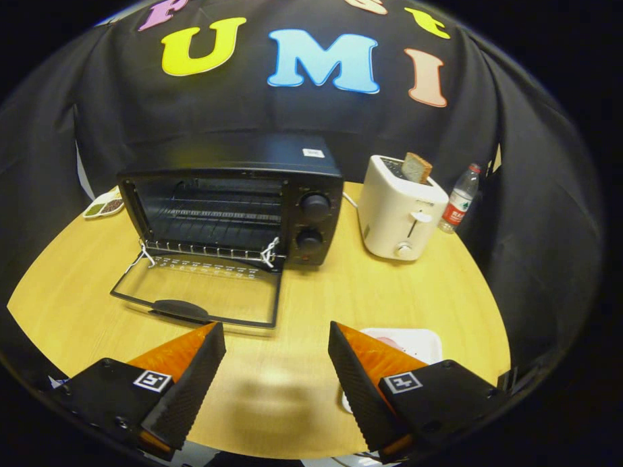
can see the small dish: Yes
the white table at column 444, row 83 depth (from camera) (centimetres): No white table visible
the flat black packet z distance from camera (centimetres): Flat black packet not found
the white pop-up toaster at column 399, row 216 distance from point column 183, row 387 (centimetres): 34.8
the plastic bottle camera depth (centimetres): 47.8
